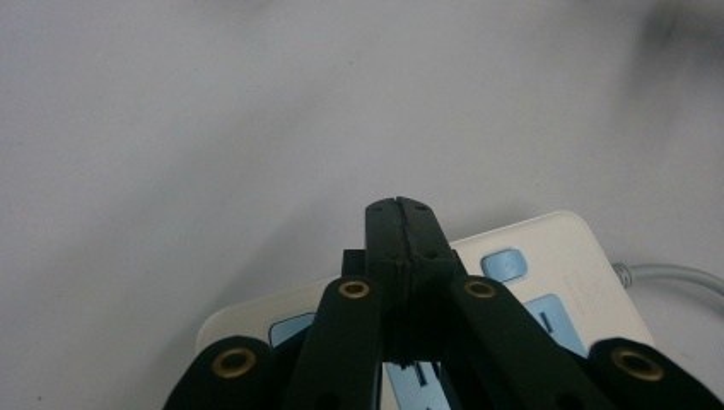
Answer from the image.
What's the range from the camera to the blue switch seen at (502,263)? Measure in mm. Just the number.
150
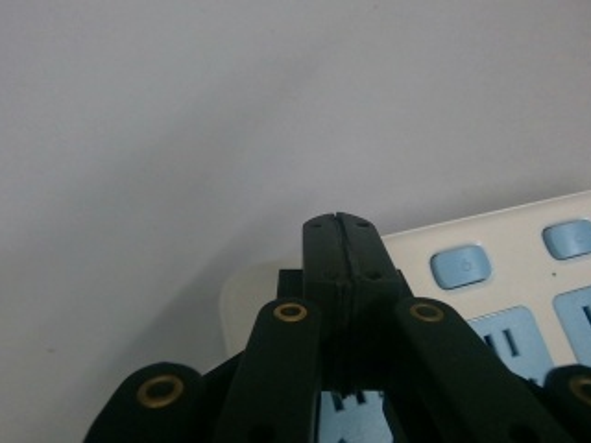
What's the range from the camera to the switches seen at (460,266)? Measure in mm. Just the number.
126
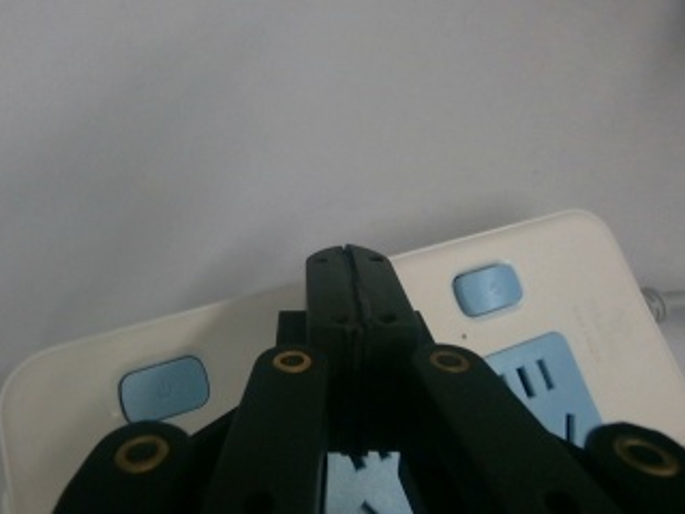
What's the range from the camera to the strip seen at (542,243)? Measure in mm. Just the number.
139
